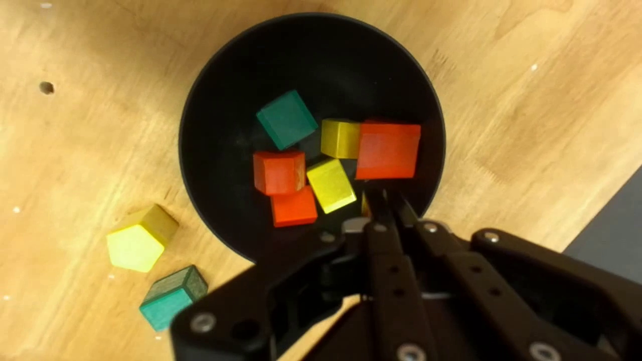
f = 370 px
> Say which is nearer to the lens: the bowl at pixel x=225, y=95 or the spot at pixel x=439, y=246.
That would be the spot at pixel x=439, y=246.
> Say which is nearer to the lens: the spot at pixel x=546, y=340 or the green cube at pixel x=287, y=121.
That would be the spot at pixel x=546, y=340.
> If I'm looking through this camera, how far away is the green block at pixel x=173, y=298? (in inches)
11 in from the camera.
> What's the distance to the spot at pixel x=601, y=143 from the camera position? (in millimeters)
About 322 mm from the camera.
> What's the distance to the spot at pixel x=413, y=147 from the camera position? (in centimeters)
The spot at pixel x=413, y=147 sits about 26 cm away.
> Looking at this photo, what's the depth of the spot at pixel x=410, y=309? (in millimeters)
Somewhere near 80 mm.
